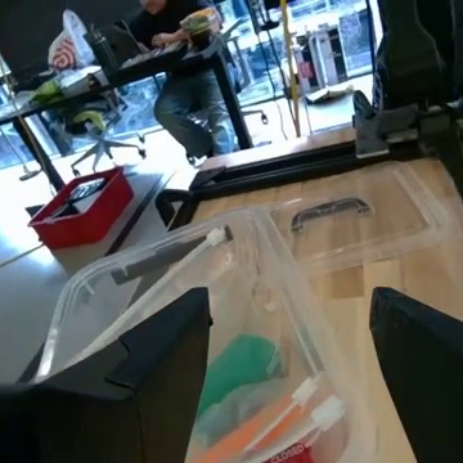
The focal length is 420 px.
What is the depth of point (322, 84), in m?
3.40
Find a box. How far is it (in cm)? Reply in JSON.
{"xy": [81, 229], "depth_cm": 253.0}
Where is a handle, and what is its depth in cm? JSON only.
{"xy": [345, 205], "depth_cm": 60.0}
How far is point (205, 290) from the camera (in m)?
0.10
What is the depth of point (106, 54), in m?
2.05
